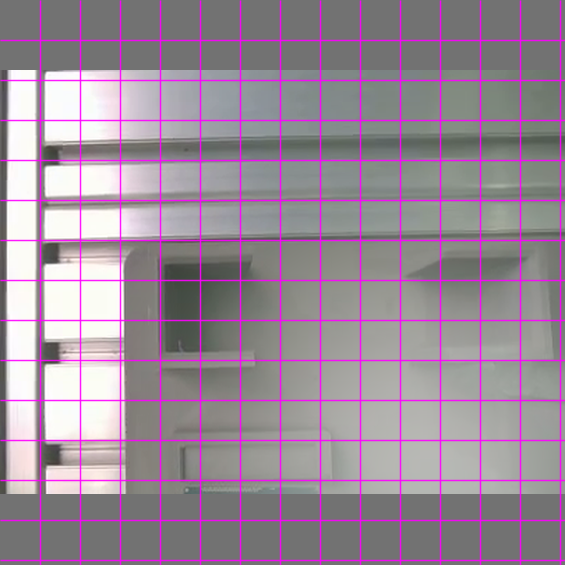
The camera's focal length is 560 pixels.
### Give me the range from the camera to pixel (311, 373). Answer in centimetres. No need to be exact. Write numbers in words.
Twenty-one centimetres

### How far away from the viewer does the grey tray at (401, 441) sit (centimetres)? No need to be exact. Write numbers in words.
Twenty-one centimetres

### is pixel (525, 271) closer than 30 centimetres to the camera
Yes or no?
Yes

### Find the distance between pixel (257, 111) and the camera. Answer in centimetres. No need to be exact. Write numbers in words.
Twenty-three centimetres

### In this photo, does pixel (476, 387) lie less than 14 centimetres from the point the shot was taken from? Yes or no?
No

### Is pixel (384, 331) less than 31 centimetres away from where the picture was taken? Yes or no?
Yes

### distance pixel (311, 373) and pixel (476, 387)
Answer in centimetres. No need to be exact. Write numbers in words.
Six centimetres

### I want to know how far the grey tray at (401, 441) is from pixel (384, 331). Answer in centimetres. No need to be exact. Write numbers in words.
Four centimetres

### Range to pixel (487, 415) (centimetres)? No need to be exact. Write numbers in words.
Twenty-two centimetres

